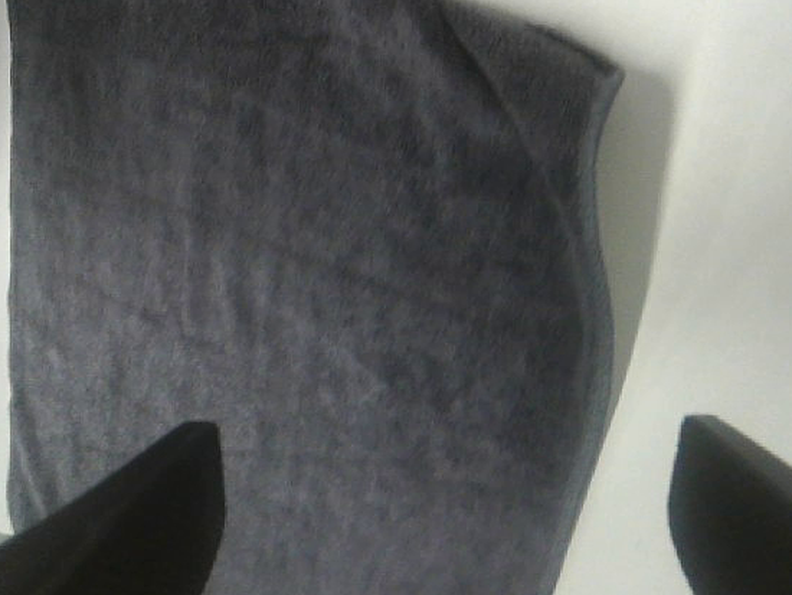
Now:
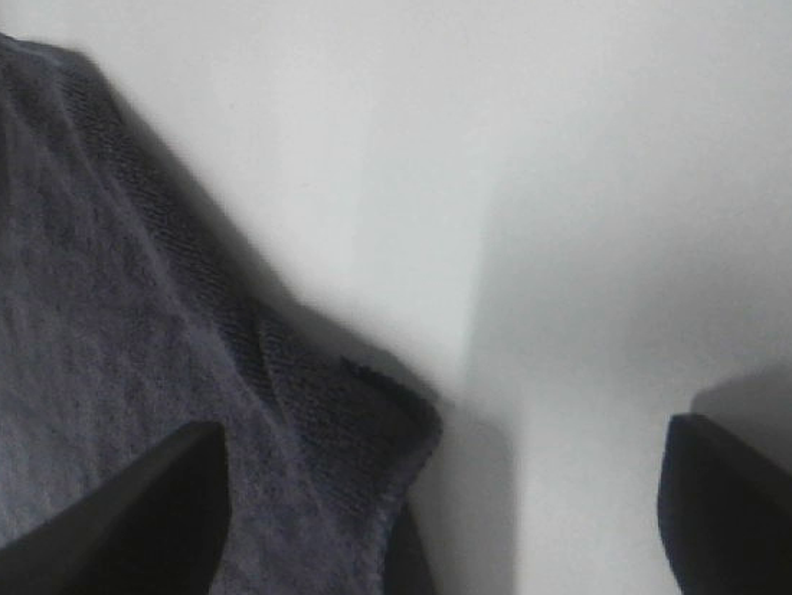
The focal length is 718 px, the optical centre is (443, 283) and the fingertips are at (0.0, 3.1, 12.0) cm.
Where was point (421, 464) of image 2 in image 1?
[615, 92]
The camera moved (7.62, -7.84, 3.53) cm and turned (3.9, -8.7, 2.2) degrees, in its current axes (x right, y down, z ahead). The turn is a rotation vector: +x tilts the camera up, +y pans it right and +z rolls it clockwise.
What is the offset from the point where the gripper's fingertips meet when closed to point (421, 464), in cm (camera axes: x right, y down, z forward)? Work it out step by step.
Same point in image 1: (615, 92)
Lens distortion: small
With the camera's turn undone = (615, 92) rotated by (-3.9, 8.7, -2.2) degrees = (725, 127)
Parallax in y = 127 - 464 = -337 px
Pixels from centre = 127 - 283 = -156 px
Depth = (focal length * move down - pixels from centre * move ahead) / parallax = (718 * (-7.84) - (-156) * 3.53) / (-337) = (-5629.12 - (-550.68)) / (-337) = -5078.44 / (-337) = 15.1 cm
Right of the camera = (x - centre x) * depth / focal length = (421 - 443) * 15.1 / 718 = -0.5 cm
Down from the camera = (y - centre y) * depth / focal length = (464 - 283) * 15.1 / 718 = 3.8 cm
From the fingertips = (right, down, depth) - fingertips = (-0.5, 3.8, 15.1) - (0.0, 3.1, 12.0) = (-0.5, 0.7, 3.1) cm
Would closing now pinch that exact spot? no
